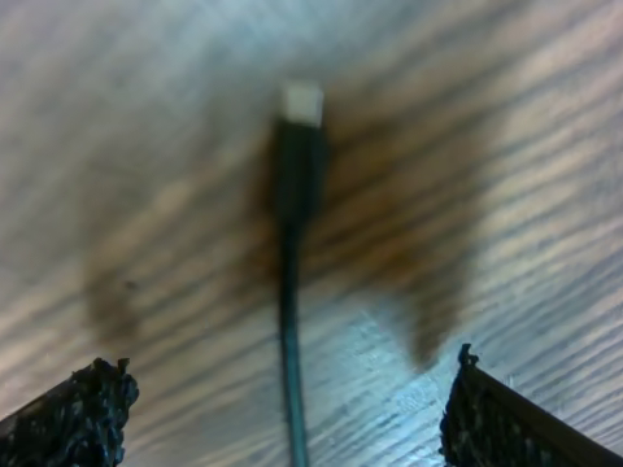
- How much is the distance from the point at [239, 199] to the point at [421, 420]?
1) 23.7 centimetres 2) 8.1 centimetres 3) 13.9 centimetres 4) 40.5 centimetres
- 2) 8.1 centimetres
- For the log: distance between the point at [280, 371] and the point at [334, 283]?
1) 1.6 centimetres 2) 0.5 centimetres 3) 3.0 centimetres 4) 0.9 centimetres
- 3) 3.0 centimetres
- I'd like the distance from the camera to the point at [280, 371].
1) 21.0 centimetres 2) 11.6 centimetres
- 2) 11.6 centimetres
- depth of the point at [277, 269]
1) 10.7 centimetres 2) 5.6 centimetres 3) 20.6 centimetres 4) 39.6 centimetres
- 1) 10.7 centimetres
- Distance of the point at [334, 283] from the lens?
1) 10.8 centimetres 2) 4.1 centimetres 3) 2.5 centimetres 4) 6.6 centimetres
- 1) 10.8 centimetres
- Tell me if the point at [421, 420] is nearer to the camera than 30 centimetres.
1) Yes 2) No
- 1) Yes
- If I'm looking through this camera, how far away is the point at [354, 251]?
1) 10.6 centimetres 2) 6.2 centimetres
- 1) 10.6 centimetres
